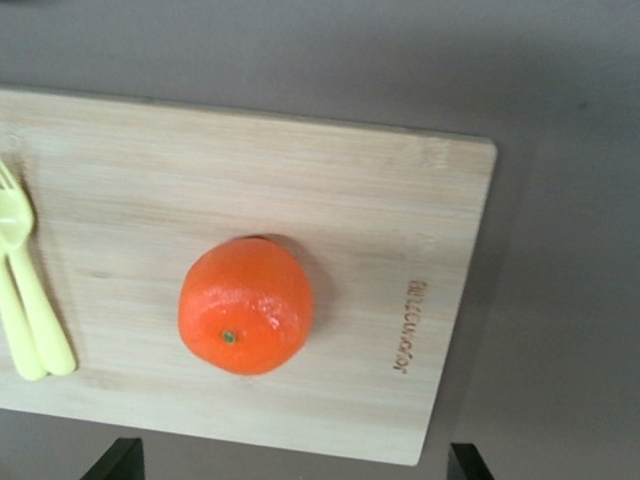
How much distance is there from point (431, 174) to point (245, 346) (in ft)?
0.438

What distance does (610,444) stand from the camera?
357mm

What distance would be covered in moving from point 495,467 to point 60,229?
1.135 ft

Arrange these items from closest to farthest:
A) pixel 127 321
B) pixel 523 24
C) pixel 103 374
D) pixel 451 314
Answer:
pixel 523 24
pixel 451 314
pixel 127 321
pixel 103 374

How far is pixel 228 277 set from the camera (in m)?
0.261

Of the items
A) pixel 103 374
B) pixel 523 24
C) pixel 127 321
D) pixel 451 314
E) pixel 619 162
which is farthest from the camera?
pixel 103 374

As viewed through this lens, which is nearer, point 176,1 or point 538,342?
point 176,1

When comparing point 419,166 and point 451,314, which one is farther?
point 451,314

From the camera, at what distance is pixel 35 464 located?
42.5 cm

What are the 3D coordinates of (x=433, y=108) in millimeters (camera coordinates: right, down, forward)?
(59, -69, 274)

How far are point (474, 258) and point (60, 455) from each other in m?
0.367

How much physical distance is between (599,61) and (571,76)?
0.014 metres

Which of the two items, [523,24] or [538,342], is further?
[538,342]

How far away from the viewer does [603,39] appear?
0.830 ft

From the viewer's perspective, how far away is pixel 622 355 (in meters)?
0.325

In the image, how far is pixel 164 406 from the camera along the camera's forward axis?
36.6 centimetres

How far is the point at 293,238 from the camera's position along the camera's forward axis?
11.84 inches

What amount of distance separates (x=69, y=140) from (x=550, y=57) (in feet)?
0.839

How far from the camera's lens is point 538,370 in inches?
13.23

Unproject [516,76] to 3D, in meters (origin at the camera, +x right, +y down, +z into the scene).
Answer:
(0.099, -0.082, 0.264)

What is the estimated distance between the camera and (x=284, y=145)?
27.7 cm

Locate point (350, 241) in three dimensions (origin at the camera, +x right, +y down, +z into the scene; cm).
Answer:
(1.8, 0.1, 29.7)

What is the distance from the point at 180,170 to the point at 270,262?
74 mm
